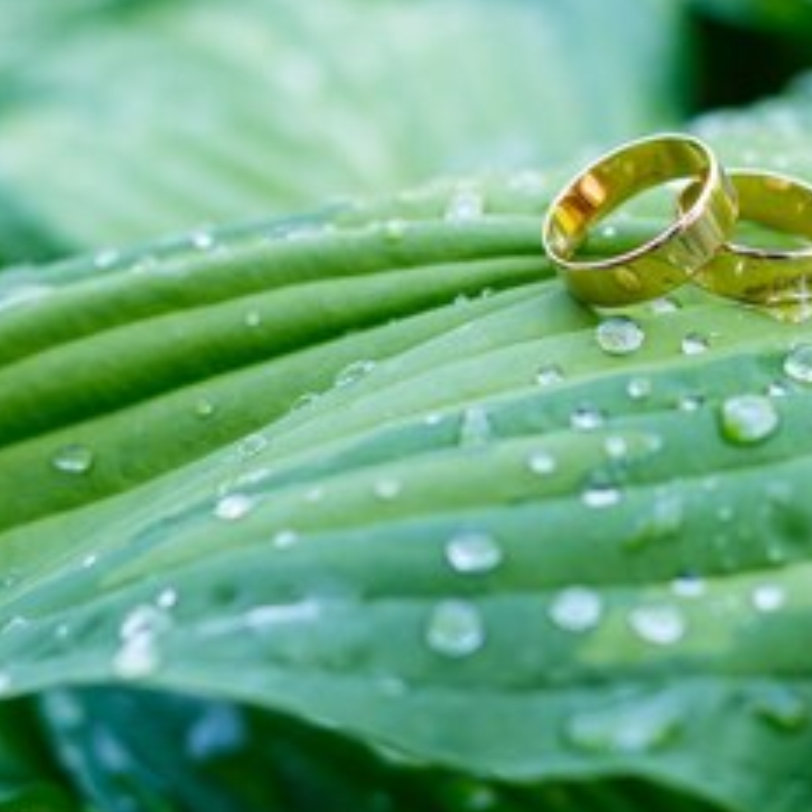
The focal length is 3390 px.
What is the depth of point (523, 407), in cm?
37.0
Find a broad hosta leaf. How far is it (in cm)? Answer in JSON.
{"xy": [295, 99], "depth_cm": 56.5}
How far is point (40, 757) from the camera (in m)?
0.45
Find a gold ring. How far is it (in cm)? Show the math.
Location: (659, 250)
Edge pixels: (561, 271), (722, 169)
Size in the image = √((722 − 561)² + (271 − 169)²) = 191 px
True size ≈ 2.2 cm
Distance = focal length × true size ÷ size in the image = 3390 × 2.2 ÷ 191 = 39.0 cm
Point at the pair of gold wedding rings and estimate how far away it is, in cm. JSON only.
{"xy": [698, 229], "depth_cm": 38.7}
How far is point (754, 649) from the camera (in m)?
0.35
